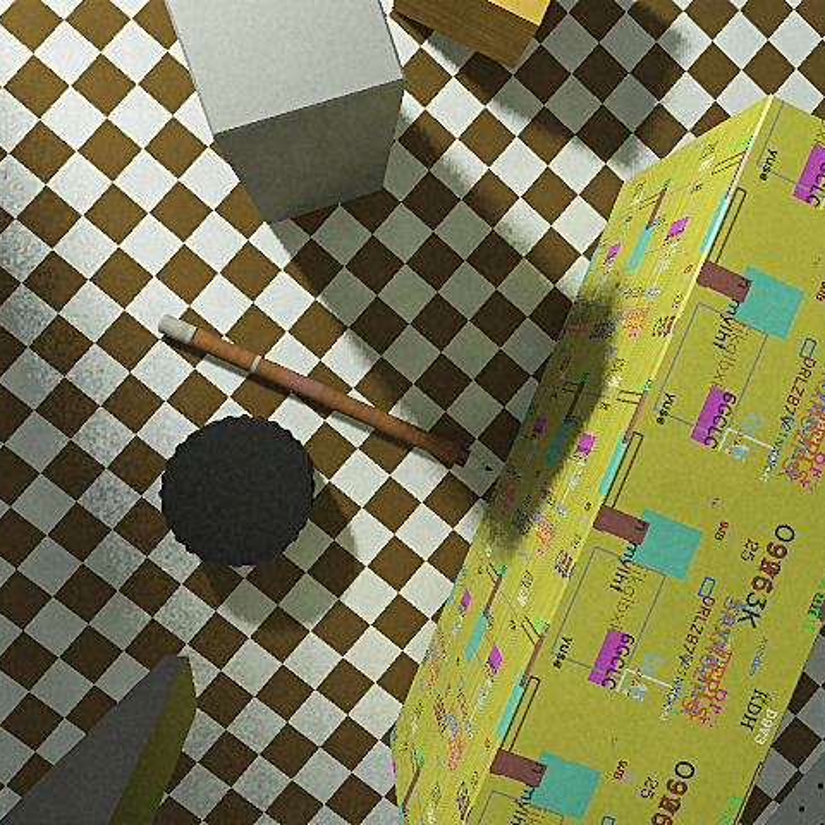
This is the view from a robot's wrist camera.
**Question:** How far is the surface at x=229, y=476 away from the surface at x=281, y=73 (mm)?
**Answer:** 182 mm

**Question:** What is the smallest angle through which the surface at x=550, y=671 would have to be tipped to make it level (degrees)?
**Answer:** 0 deg

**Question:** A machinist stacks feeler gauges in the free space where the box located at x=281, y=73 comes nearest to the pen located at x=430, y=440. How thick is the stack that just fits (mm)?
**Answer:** 49 mm

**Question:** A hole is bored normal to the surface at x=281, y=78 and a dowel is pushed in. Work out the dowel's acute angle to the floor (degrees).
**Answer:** 90 deg

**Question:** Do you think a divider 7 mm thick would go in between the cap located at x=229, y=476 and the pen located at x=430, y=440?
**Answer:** yes

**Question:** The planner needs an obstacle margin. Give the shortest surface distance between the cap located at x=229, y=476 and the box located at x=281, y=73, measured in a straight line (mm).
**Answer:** 77 mm

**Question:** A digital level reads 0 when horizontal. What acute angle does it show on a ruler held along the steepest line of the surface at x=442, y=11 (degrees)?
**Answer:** 90 deg

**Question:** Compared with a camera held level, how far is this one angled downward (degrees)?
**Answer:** 85 deg

